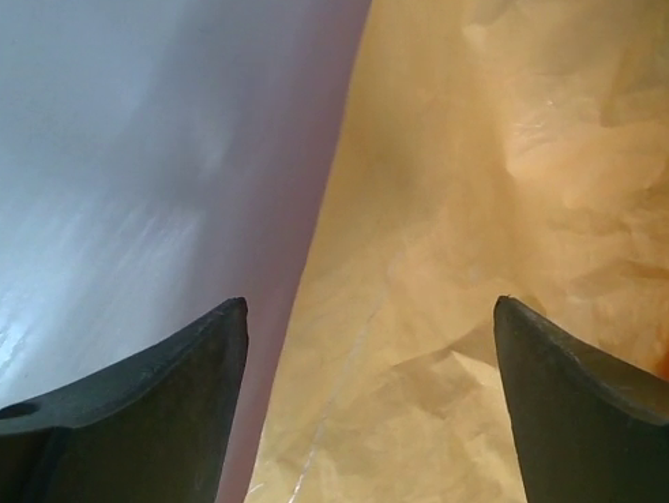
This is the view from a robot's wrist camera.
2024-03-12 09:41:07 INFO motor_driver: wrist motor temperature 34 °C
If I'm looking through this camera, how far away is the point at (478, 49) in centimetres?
15.1
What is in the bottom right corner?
A dark gripper finger
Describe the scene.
A crinkled yellow-orange sheet covers the right side of the view, next to a smooth, shiny grey surface on the left. Two dark gripper fingers reach in from the bottom corners. A small patch of bright orange-red shows at the right edge.
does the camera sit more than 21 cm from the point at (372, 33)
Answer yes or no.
No
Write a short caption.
Gripper over a crinkled yellow sheet
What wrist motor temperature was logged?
34 °C
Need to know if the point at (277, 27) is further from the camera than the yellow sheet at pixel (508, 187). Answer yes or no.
No
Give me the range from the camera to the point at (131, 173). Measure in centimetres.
14.9
